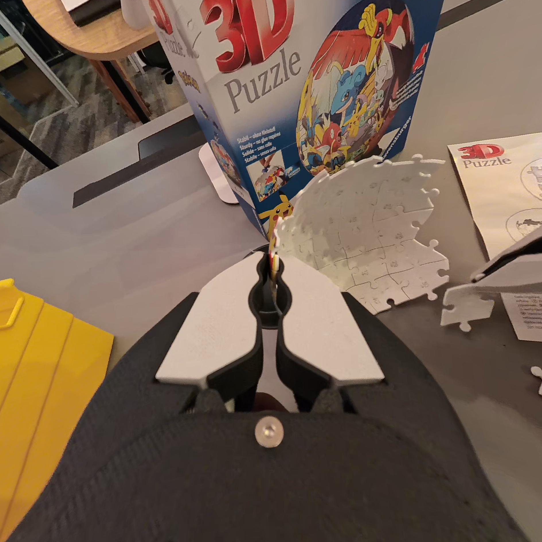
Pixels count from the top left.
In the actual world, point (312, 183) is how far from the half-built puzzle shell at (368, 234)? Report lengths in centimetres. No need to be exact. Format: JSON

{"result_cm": 7}

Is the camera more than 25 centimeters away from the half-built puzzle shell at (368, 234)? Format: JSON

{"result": false}

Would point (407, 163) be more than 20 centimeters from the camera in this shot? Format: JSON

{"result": false}

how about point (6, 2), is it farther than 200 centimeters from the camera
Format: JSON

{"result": true}

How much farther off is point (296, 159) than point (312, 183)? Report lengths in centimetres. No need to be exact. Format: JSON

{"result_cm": 6}

